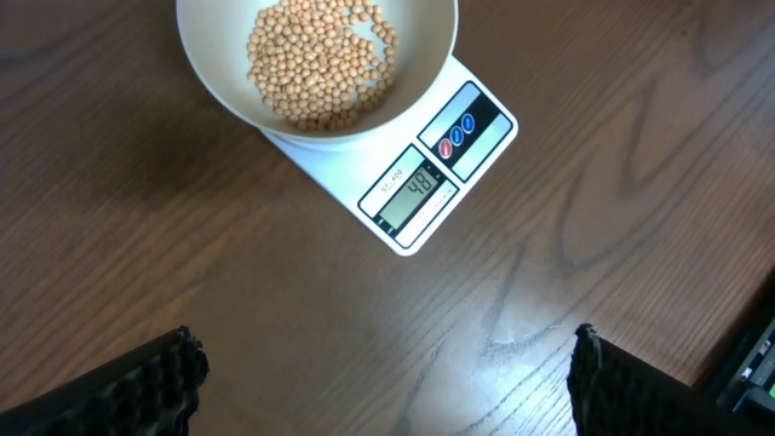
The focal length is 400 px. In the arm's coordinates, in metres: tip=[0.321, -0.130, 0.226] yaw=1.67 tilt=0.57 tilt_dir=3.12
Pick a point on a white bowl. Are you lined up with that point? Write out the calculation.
White bowl: at (216, 22)
Spot straight below the gripper: (366, 290)
Offset right in the image ~ -0.103 m
Offset up in the image ~ 0.176 m
Image right, in the arm's axes = (cos(yaw), sin(yaw)) = (cos(1.67), sin(1.67)) = (-0.099, 0.995)
Image up, in the arm's axes = (-sin(yaw), cos(yaw)) = (-0.995, -0.099)
Move = offset right * image right + offset up * image up = -0.103 * (-0.099, 0.995) + 0.176 * (-0.995, -0.099) = (-0.165, -0.120) m
Target = tip + move = (0.321, -0.130) + (-0.165, -0.120) = (0.156, -0.250) m
Length of the move = sqrt((-0.165)**2 + (-0.120)**2) = 0.204 m
Lined up (within 0.02 m)? 0.204 >= 0.02, so no
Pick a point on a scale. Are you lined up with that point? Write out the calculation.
Scale: at (402, 177)
Spot straight below the gripper: (366, 290)
Offset right in the image ~ 0.026 m
Offset up in the image ~ 0.090 m
Image right, in the arm's axes = (cos(yaw), sin(yaw)) = (cos(1.67), sin(1.67)) = (-0.099, 0.995)
Image up, in the arm's axes = (-sin(yaw), cos(yaw)) = (-0.995, -0.099)
Move = offset right * image right + offset up * image up = 0.026 * (-0.099, 0.995) + 0.090 * (-0.995, -0.099) = (-0.092, 0.017) m
Target = tip + move = (0.321, -0.130) + (-0.092, 0.017) = (0.229, -0.113) m
Length of the move = sqrt((-0.092)**2 + 0.017**2) = 0.094 m
Lined up (within 0.02 m)? 0.094 >= 0.02, so no
